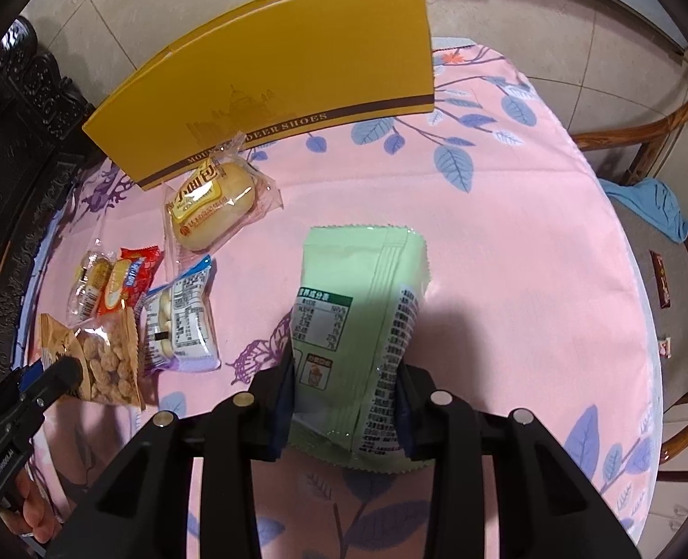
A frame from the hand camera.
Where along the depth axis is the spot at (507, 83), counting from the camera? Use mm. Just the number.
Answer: 195
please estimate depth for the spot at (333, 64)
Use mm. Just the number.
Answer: 157
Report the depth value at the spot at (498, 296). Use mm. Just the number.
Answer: 129
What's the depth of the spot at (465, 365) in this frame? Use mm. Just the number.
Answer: 121
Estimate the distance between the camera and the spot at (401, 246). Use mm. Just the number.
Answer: 111
